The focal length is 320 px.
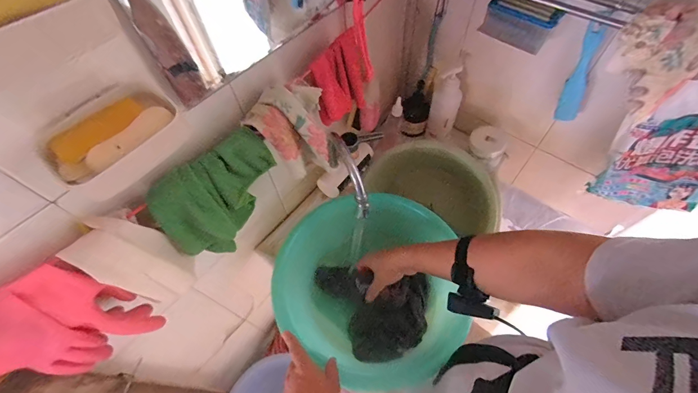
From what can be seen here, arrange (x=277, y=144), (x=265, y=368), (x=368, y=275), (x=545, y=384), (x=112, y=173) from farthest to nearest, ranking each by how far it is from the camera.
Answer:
(x=265, y=368)
(x=368, y=275)
(x=277, y=144)
(x=112, y=173)
(x=545, y=384)

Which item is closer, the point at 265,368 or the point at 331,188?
the point at 331,188

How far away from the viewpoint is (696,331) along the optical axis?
0.634 ft

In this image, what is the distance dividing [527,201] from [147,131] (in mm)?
960

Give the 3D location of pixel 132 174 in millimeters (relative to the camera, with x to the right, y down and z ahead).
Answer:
(-210, -22, 311)

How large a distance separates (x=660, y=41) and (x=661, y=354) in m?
0.434

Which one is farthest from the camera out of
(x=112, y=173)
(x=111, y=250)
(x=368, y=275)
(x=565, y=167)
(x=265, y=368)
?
(x=265, y=368)

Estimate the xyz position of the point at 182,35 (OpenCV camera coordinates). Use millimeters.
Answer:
(-876, -846, 1689)

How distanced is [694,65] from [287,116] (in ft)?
1.793

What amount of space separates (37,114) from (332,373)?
0.463 m

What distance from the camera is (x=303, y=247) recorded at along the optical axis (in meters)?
0.672

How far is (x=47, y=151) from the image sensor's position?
297 millimetres

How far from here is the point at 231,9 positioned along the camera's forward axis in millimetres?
1691

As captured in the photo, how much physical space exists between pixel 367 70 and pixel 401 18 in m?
0.206

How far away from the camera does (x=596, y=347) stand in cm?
22.9

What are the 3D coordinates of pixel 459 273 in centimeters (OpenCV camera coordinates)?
(16.5, 11.5, 48.0)

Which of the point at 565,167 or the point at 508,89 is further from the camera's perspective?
the point at 565,167

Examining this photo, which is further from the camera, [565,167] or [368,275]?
[565,167]

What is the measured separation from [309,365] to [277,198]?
1.248 feet

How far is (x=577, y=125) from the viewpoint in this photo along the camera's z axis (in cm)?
66.7

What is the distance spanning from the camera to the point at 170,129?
1.066ft

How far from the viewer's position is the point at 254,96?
1.585ft

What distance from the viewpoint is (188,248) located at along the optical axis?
464 mm
